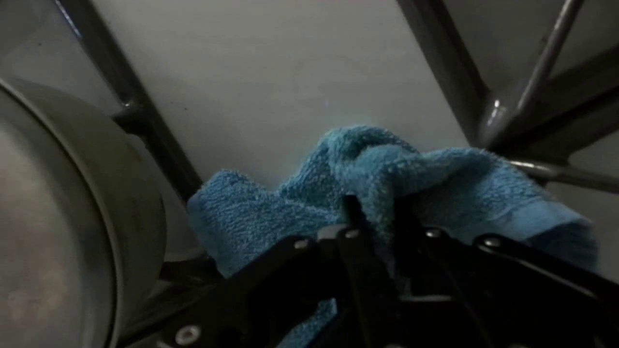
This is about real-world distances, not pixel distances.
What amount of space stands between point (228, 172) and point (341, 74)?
3.13 inches

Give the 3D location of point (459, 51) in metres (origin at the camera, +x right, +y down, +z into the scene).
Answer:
(0.076, -0.064, 0.182)

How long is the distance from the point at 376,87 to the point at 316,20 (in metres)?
0.048

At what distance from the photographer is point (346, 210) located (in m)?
0.151

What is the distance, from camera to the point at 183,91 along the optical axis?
0.201m

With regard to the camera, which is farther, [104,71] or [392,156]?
[104,71]

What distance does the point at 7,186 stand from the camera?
0.369ft

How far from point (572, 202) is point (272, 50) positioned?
0.183 metres

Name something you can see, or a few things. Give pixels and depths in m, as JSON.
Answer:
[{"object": "black burner grates", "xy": [447, 65], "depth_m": 0.181}]

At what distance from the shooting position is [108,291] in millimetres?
128

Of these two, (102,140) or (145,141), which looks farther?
(145,141)

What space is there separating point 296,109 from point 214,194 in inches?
2.53

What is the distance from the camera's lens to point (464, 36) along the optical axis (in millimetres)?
182

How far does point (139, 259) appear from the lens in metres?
0.148

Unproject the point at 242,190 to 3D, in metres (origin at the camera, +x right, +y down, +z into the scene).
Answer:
(-0.035, 0.007, 0.177)

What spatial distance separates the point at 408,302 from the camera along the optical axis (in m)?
0.094

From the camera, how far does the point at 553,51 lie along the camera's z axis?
0.518 feet

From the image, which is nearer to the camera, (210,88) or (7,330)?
(7,330)
